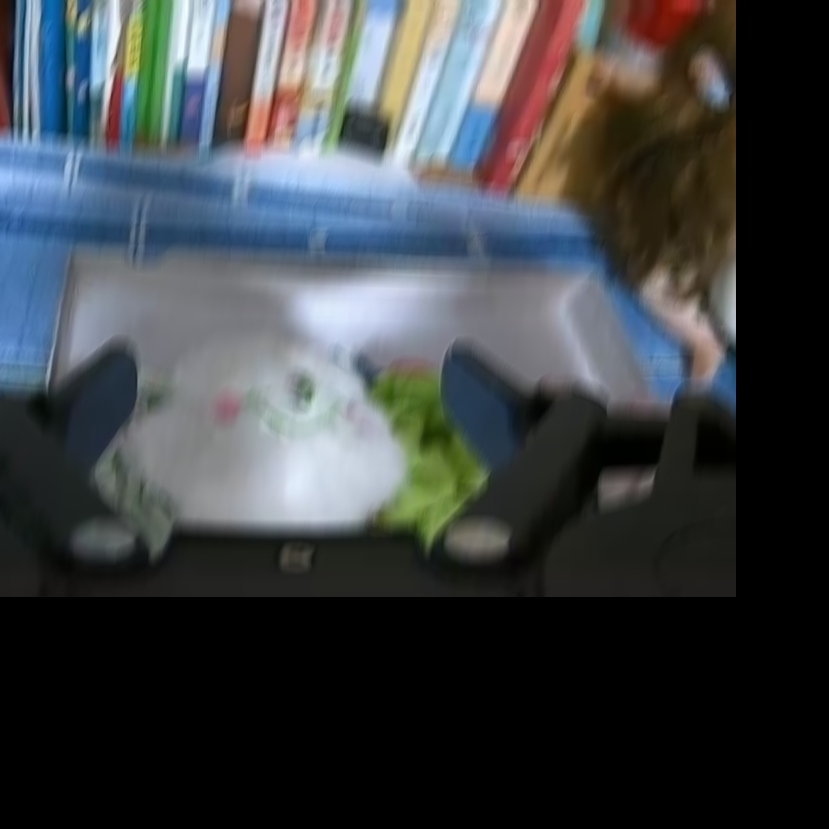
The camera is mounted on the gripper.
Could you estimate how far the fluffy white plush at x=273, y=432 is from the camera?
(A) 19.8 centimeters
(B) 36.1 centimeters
A
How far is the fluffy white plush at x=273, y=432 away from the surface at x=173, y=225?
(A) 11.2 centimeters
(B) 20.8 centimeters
B
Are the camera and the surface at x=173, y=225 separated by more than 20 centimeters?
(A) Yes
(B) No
A
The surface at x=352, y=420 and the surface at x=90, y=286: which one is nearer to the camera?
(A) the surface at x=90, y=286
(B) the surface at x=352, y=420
B
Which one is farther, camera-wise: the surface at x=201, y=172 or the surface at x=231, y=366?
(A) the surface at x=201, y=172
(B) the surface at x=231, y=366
A
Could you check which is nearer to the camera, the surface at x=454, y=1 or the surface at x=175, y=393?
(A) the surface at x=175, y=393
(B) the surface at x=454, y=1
A
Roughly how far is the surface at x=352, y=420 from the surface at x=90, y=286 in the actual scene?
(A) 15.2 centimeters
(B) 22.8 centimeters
A
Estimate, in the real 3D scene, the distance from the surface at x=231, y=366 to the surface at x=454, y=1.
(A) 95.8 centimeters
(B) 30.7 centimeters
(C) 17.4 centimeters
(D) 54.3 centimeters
B
